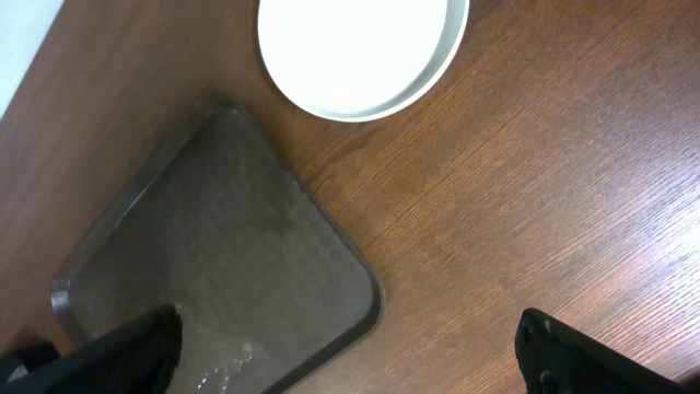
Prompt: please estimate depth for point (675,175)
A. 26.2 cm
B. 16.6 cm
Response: A.

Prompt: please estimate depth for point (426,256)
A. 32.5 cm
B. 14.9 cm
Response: A.

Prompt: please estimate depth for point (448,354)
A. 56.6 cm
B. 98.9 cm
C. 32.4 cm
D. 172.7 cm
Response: C.

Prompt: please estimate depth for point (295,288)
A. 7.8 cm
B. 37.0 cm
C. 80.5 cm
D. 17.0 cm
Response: B.

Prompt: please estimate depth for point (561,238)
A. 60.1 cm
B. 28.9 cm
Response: B.

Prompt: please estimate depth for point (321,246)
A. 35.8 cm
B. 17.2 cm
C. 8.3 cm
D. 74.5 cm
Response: A.

